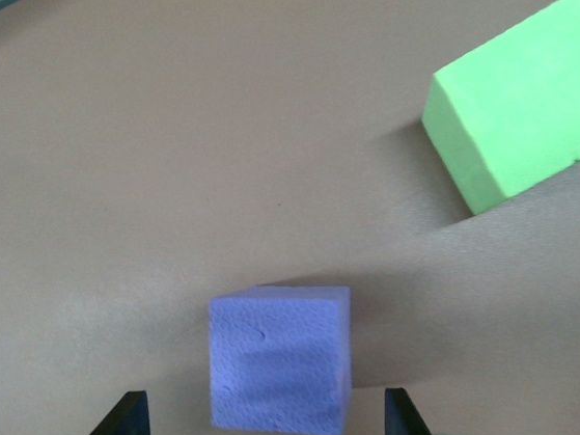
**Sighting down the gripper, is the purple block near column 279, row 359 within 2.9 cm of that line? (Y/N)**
Y.

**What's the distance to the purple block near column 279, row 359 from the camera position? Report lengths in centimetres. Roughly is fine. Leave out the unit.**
16

